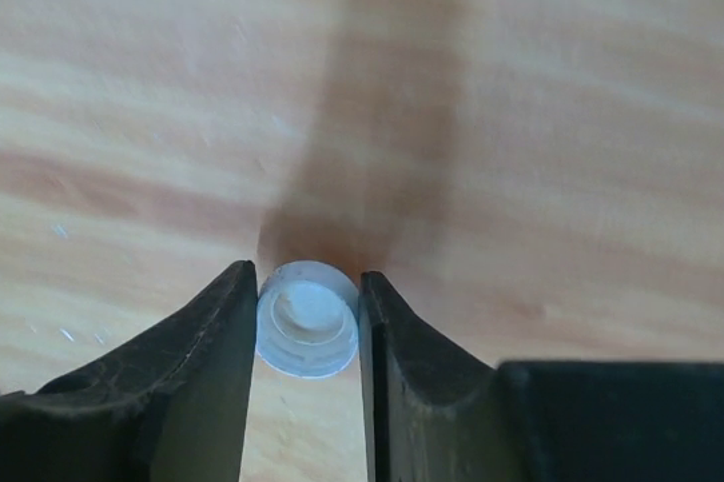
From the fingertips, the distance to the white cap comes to 0.5 cm.
